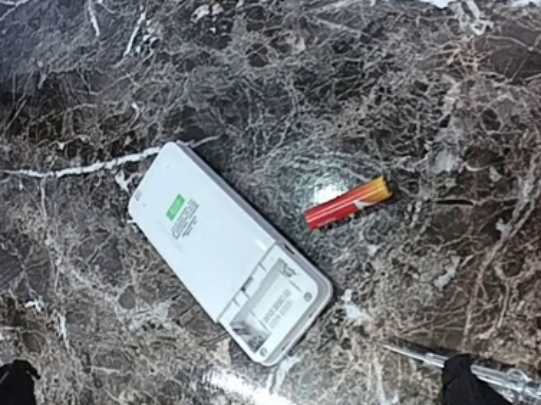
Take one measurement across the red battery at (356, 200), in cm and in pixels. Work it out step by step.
Actual size ≈ 4.2 cm
Edges: (307, 223), (387, 186)
Size in pixels = √((387 − 307)² + (223 − 186)²) = 88 px
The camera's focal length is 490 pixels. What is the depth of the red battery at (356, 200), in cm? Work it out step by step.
Distance = focal length × actual size ÷ size in pixels = 490 × 4.2 ÷ 88 = 23.4 cm
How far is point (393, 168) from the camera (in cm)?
22.2
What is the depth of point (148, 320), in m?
0.291
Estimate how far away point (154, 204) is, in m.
0.288
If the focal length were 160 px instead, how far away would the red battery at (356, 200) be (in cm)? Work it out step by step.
Distance = focal length × actual size ÷ size in pixels = 160 × 4.2 ÷ 88 = 7.6 cm
